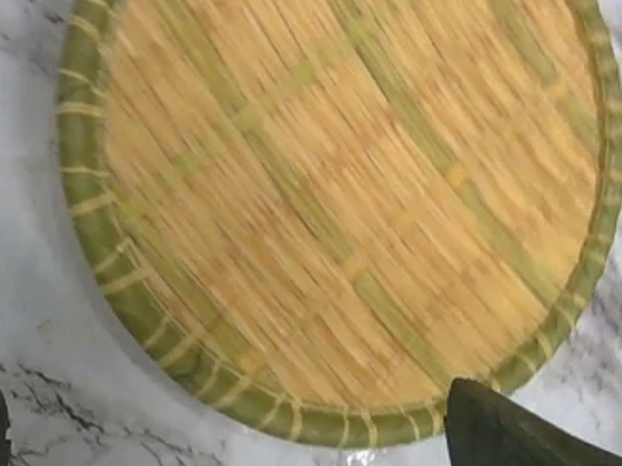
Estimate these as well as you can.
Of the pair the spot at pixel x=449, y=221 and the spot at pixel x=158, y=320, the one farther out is the spot at pixel x=449, y=221.
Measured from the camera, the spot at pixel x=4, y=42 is 0.199 m away.
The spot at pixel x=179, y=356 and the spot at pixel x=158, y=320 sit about 0.011 m from each other.
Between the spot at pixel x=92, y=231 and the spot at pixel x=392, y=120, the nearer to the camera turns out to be the spot at pixel x=92, y=231.
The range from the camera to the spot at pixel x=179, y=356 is 0.192 m.
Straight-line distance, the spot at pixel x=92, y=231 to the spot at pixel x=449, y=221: 0.112 m.
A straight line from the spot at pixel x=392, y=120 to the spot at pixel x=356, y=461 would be 0.107 m long.
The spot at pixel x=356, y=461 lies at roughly 0.236 m from the camera.
